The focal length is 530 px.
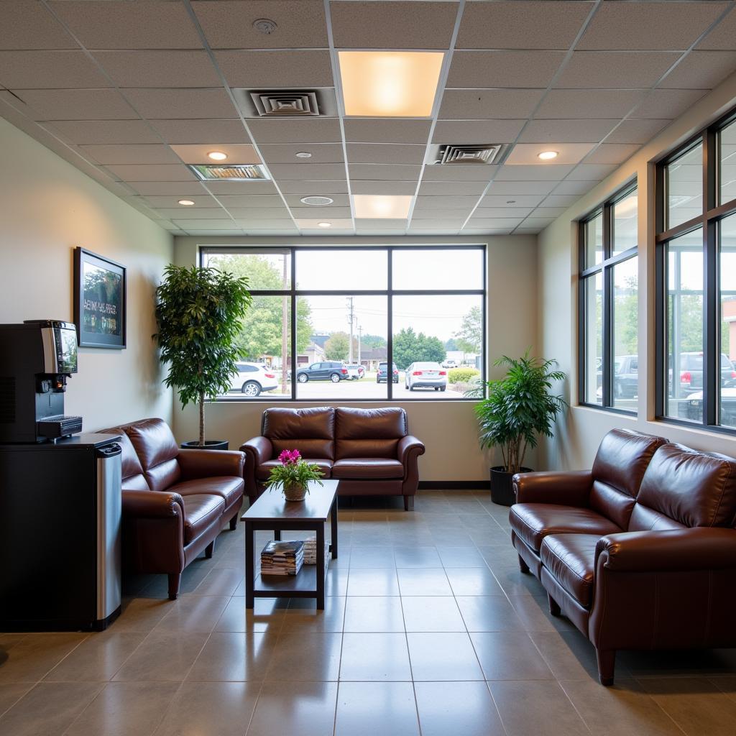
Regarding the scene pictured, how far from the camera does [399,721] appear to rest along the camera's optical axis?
85.2 inches

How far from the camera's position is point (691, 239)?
3.50 m

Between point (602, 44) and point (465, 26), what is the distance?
71cm

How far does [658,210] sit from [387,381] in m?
3.62

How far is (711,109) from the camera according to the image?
3.08m

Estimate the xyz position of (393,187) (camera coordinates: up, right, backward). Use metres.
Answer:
(1.60, 0.23, -4.71)

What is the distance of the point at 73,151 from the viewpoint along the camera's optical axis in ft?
12.7

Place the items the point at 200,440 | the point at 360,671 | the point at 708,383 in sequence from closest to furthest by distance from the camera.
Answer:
1. the point at 360,671
2. the point at 708,383
3. the point at 200,440

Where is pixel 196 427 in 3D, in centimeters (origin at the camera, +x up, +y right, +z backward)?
(-72, -208, -647)

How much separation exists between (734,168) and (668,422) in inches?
66.3

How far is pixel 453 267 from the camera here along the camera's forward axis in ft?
21.9

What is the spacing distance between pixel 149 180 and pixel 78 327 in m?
1.38

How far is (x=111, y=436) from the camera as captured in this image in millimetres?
3238

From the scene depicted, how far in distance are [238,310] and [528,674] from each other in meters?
4.41

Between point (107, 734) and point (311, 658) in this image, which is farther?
point (311, 658)

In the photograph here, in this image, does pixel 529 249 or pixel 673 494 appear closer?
pixel 673 494

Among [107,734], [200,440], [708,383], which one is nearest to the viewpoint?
[107,734]

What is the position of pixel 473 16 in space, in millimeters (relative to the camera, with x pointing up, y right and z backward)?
(1582, 473, -2398)

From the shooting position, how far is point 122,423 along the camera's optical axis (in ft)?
16.4

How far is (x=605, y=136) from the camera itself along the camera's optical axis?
370 cm

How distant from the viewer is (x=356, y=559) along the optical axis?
4.03m

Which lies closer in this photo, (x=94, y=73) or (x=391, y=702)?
(x=391, y=702)

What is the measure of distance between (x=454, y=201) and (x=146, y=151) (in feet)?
8.95
